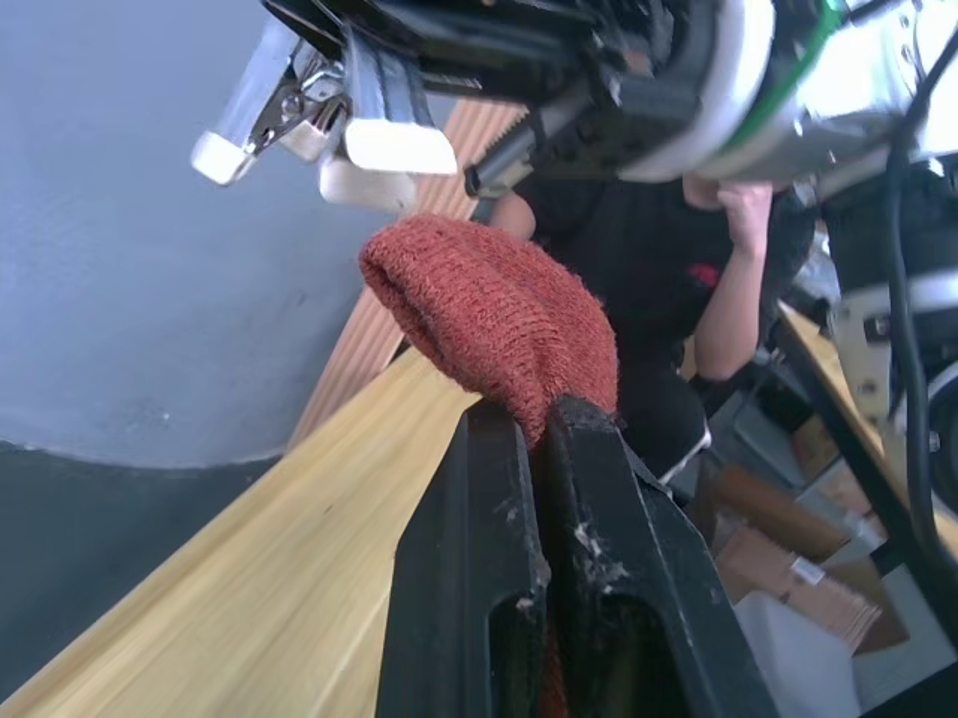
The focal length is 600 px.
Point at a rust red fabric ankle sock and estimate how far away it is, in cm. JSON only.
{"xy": [481, 299], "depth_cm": 8.7}
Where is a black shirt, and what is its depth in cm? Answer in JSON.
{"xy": [650, 253], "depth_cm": 91.9}
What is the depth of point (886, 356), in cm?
21.6
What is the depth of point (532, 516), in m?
0.06
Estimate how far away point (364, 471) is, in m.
0.39
